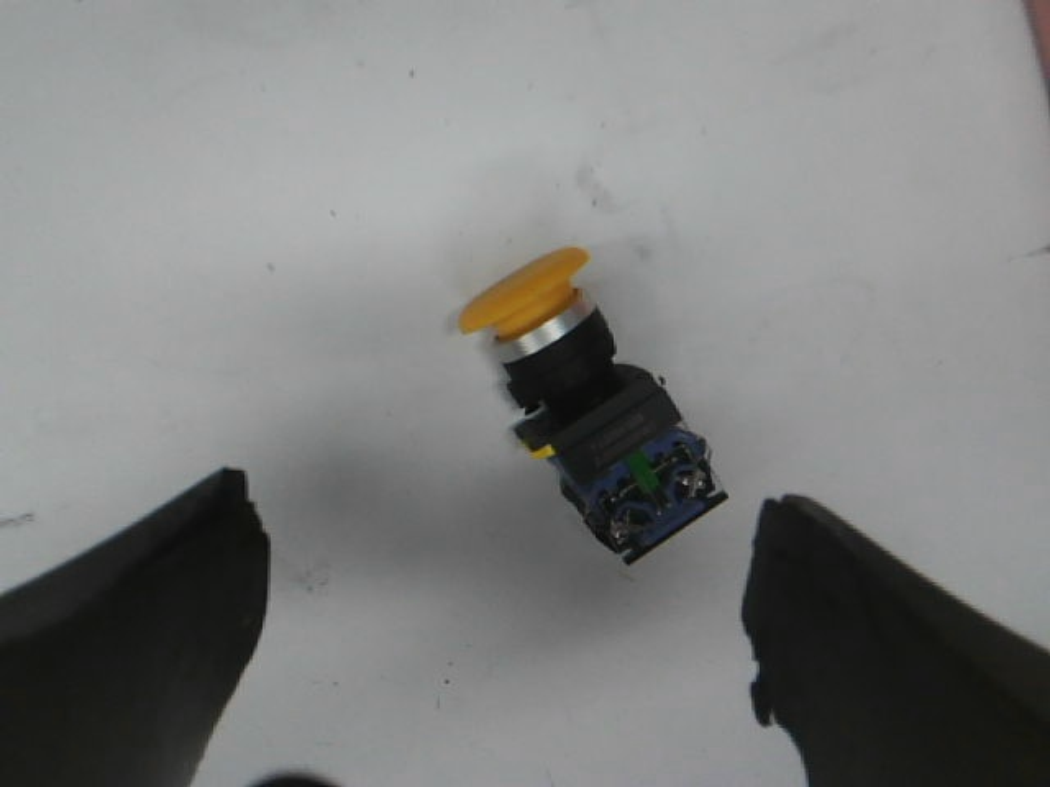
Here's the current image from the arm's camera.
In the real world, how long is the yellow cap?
34 mm
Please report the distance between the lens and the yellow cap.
199 mm
